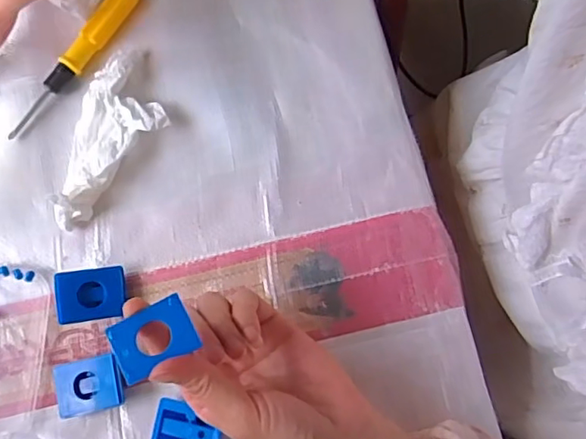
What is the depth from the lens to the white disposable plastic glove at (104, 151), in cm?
39.5
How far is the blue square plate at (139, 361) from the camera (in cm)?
28.2
